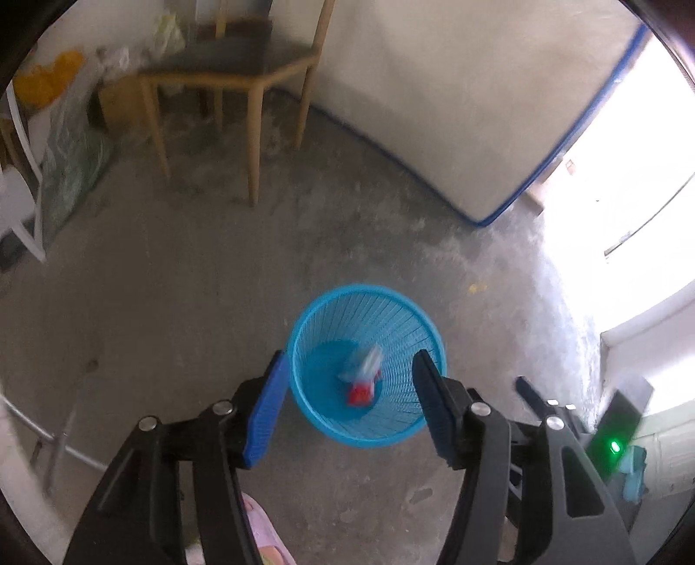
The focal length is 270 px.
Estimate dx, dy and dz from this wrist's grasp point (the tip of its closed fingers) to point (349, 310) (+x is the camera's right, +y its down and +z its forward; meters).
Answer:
(0.004, -0.003, 0.348)

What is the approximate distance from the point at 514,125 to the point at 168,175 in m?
1.11

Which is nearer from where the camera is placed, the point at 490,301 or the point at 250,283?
the point at 250,283

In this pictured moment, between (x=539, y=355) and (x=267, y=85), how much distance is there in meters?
1.12

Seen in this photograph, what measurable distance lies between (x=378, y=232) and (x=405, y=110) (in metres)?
0.49

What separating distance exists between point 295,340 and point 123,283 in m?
0.55

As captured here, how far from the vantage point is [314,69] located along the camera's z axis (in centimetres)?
56.8

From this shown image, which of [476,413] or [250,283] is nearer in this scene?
[476,413]

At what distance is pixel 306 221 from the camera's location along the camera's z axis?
2.387ft

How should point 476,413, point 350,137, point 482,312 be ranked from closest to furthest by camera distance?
point 476,413 → point 482,312 → point 350,137

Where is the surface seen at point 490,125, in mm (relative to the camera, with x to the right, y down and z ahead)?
(452, -528, 636)

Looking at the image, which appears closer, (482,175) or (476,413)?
(476,413)

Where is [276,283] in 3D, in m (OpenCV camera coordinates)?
(-0.171, -0.023, 0.631)

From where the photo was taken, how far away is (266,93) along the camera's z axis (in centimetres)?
100.9

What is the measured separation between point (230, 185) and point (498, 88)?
2.903ft

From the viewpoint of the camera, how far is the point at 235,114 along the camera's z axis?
0.88 meters

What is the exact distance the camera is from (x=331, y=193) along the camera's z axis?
2.616 ft

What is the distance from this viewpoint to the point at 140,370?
45.9cm

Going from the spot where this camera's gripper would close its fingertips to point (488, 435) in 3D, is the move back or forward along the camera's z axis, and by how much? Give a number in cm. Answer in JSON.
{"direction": "back", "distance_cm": 7.1}

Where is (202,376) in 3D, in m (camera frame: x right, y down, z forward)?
(-0.314, 0.181, 0.499)

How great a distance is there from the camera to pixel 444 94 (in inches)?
25.79

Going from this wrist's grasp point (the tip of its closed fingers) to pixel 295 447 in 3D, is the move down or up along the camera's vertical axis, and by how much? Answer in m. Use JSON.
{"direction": "down", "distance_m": 0.288}

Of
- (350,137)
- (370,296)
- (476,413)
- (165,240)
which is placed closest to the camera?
(476,413)

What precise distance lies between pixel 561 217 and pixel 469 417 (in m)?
1.87

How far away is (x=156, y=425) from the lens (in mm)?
62

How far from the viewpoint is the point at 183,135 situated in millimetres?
776

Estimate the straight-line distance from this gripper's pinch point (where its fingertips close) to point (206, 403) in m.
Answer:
0.50
